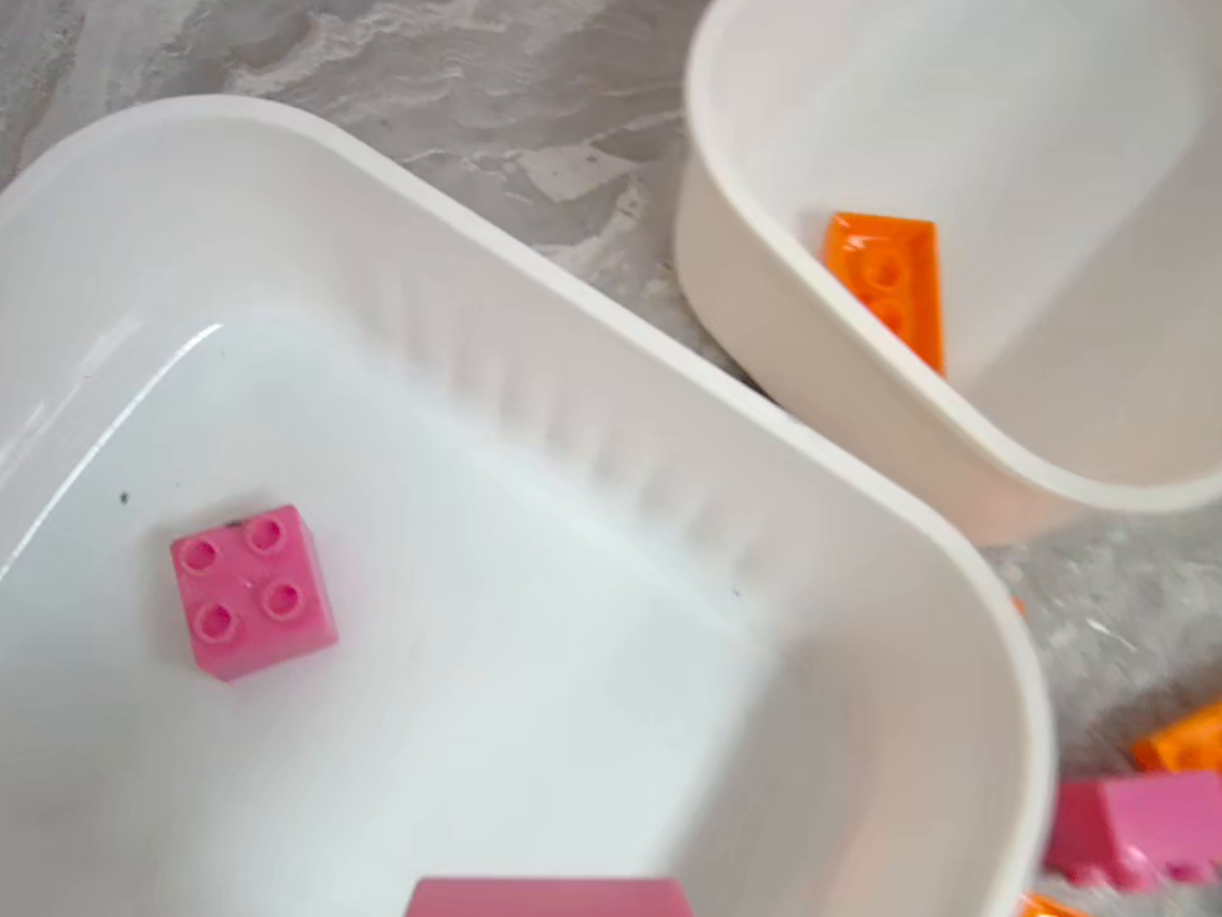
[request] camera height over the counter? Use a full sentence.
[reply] The lens's height over the counter is 22.5 cm.
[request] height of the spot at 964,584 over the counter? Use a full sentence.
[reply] Measured up from the counter, the spot at 964,584 is at 6.6 cm.
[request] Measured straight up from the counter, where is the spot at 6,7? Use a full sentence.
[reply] The spot at 6,7 is 0.0 cm above the counter.
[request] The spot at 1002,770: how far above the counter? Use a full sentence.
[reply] The spot at 1002,770 is 6.3 cm above the counter.
